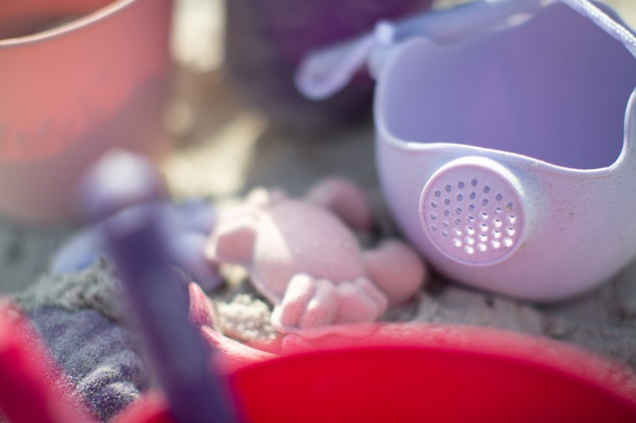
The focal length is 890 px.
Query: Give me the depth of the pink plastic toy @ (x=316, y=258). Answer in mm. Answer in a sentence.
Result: From the viewpoint of this photo, the pink plastic toy @ (x=316, y=258) is 378 mm away.
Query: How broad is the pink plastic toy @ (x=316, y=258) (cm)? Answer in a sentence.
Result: Width-wise, the pink plastic toy @ (x=316, y=258) comes in at 9.0 cm.
